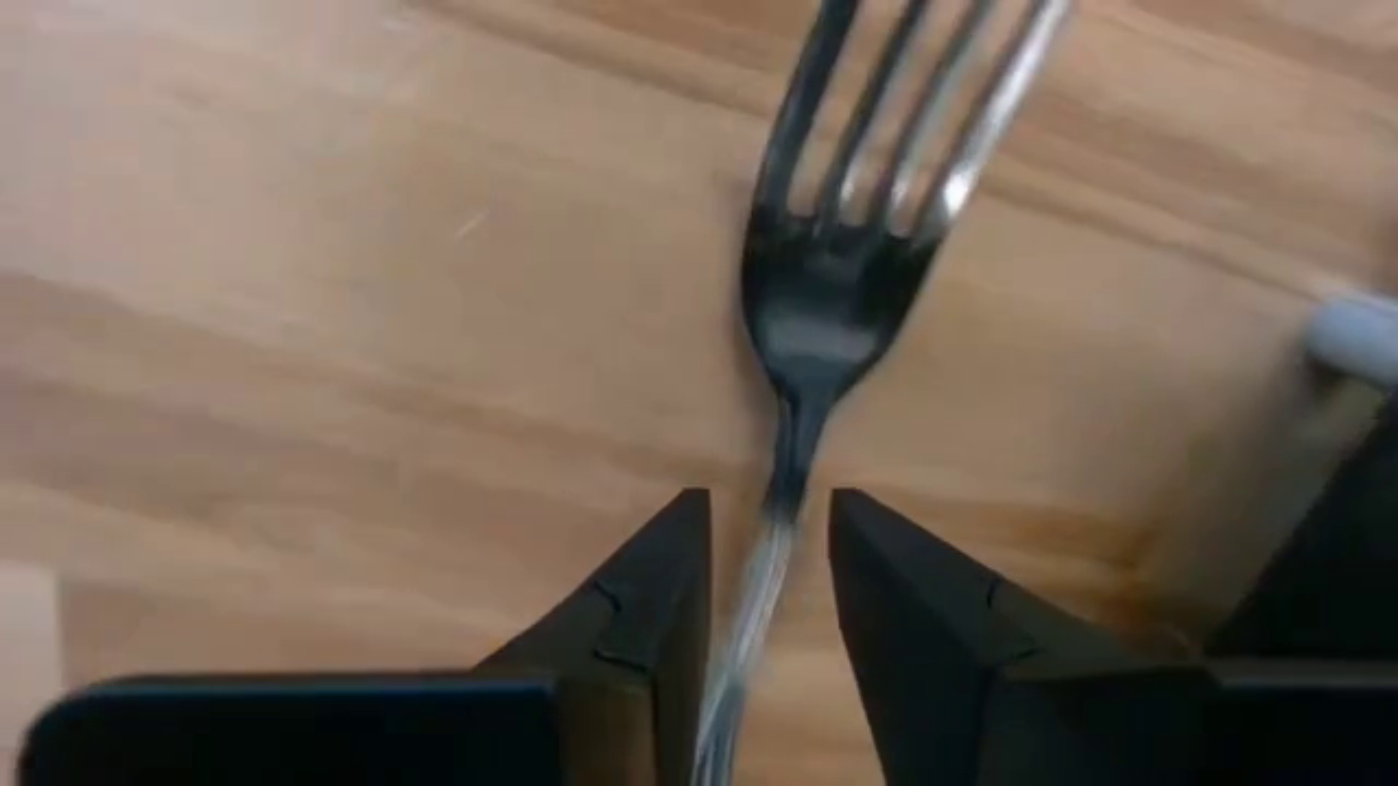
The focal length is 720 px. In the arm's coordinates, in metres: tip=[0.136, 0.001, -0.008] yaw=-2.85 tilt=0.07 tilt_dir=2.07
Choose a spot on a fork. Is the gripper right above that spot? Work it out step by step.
Fork: pixel (813, 328)
Spot straight below the gripper: (772, 495)
Offset right in the picture ≈ 0.005 m
Offset up in the picture ≈ 0.027 m
Picture right, in the arm's axes = (cos(yaw), sin(yaw)) = (cos(-2.85), sin(-2.85)) = (-0.958, -0.287)
Picture up, in the arm's axes = (-sin(yaw), cos(yaw)) = (0.287, -0.958)
Move = offset right × picture right + offset up × picture up = 0.005 × (-0.958, -0.287) + 0.027 × (0.287, -0.958) = (0.003, -0.027) m
Target = tip + move = (0.136, 0.001) + (0.003, -0.027) = (0.139, -0.026) m
Distance to move = √(0.003² + (-0.027)²) = 0.027 m
Lined up (within 0.02 m)? 0.027 ≥ 0.02, so no
